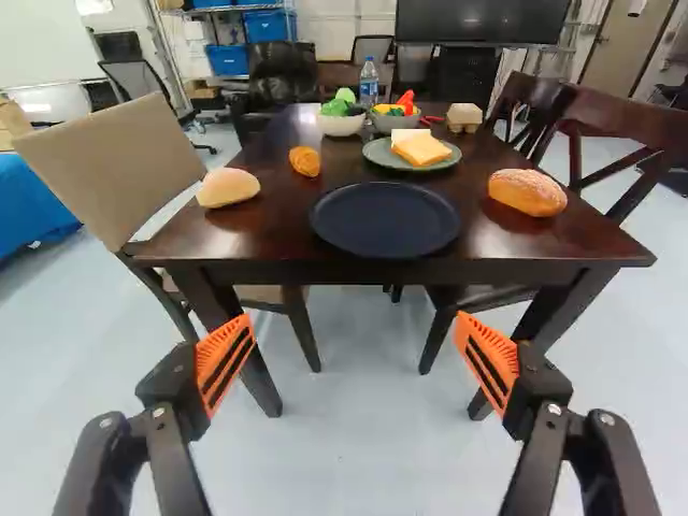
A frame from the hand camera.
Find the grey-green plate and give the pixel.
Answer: <376, 154>
